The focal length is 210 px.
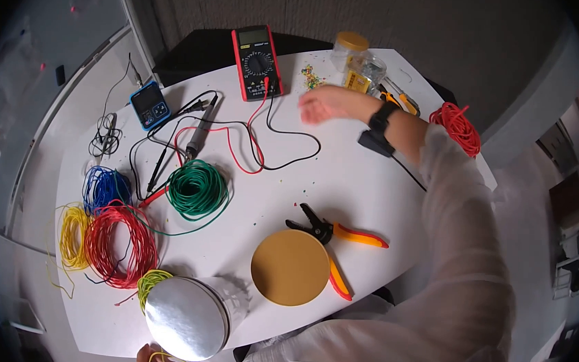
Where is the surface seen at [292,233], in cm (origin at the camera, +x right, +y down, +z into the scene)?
(0.3, 5.7, 22.1)

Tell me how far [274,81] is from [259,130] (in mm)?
111

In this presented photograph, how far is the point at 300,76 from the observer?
48.0cm

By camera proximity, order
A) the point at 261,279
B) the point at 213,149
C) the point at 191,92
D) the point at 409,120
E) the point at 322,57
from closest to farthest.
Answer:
the point at 261,279
the point at 409,120
the point at 213,149
the point at 191,92
the point at 322,57

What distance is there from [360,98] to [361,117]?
1.36 inches

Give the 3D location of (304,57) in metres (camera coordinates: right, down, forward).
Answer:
(0.042, -0.348, 0.518)

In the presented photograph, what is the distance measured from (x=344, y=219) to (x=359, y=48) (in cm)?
42.2

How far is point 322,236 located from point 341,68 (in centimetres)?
43.3

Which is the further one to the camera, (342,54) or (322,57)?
(322,57)

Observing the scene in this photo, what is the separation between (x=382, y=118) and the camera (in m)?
0.299

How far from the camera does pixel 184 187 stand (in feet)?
1.105

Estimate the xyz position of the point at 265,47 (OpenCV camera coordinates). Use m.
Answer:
(-0.053, -0.289, 0.390)

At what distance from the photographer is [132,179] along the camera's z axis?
336mm

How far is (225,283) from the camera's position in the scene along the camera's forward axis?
0.281 meters

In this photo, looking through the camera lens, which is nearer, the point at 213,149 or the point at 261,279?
the point at 261,279

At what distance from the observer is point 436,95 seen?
51.7cm

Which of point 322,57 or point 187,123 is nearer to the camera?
point 187,123

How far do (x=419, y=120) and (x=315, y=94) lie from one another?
197 mm

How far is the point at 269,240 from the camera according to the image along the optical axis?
218mm

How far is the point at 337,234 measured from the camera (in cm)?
32.0

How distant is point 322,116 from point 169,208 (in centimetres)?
34.1

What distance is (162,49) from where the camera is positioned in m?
1.114

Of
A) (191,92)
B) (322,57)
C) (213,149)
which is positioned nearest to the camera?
(213,149)
